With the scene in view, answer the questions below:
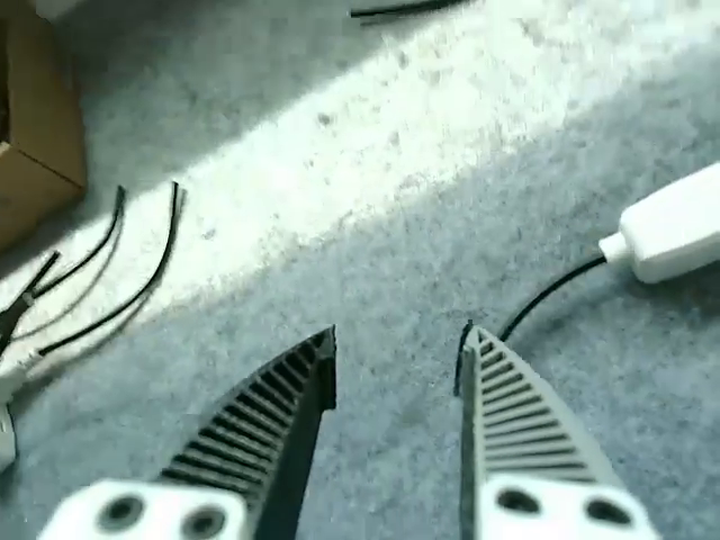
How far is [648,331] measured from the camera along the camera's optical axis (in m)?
0.170

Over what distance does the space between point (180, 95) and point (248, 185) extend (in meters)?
0.093

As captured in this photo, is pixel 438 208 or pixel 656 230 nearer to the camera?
pixel 656 230

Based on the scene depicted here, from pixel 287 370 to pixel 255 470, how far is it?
1.15 inches

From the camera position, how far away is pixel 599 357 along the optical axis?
0.173m

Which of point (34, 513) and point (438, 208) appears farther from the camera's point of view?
point (34, 513)

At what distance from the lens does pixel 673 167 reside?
18.2 centimetres

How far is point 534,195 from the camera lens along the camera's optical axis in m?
0.199

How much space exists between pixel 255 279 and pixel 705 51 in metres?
0.206

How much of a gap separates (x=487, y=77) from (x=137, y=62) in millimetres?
240

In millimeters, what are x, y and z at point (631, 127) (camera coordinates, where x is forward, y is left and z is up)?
(193, -103, 54)

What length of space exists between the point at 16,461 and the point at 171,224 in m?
0.147

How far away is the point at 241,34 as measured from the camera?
0.306m

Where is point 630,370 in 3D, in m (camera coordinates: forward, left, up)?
(0.168, -0.089, -0.033)

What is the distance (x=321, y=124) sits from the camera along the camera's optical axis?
257 mm

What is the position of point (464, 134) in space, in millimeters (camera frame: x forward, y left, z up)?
(222, -46, 59)

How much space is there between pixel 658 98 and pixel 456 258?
9.6 cm

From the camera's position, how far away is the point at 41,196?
1.008 feet

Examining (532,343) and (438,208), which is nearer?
(532,343)

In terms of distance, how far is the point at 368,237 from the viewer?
0.224m

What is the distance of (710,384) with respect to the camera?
158 mm

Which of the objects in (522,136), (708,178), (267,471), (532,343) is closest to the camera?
(267,471)

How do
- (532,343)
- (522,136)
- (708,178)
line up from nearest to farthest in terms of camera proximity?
(708,178)
(532,343)
(522,136)
